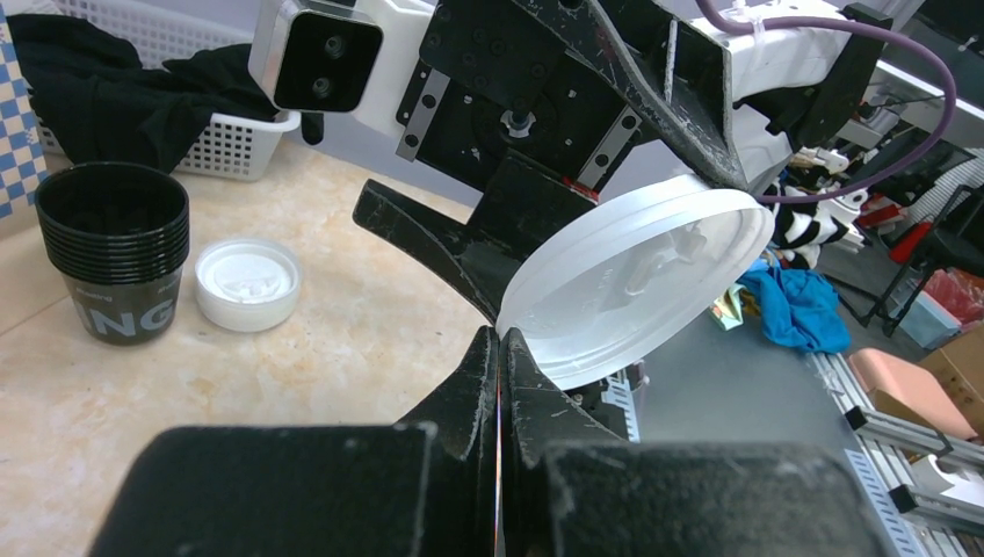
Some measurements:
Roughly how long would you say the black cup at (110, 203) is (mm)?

Around 145 millimeters long.

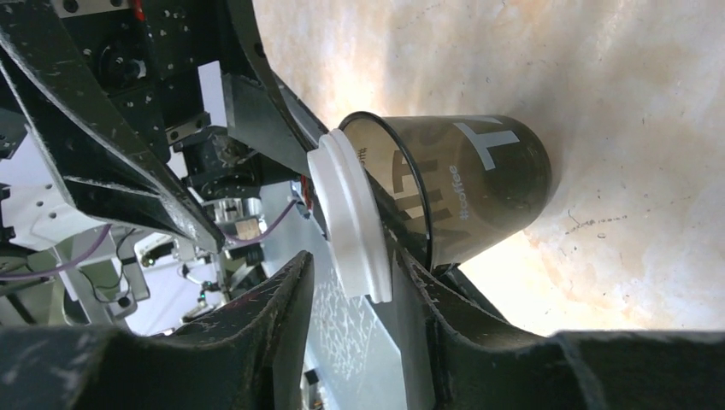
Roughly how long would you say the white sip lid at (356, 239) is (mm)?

Around 69 millimeters long.

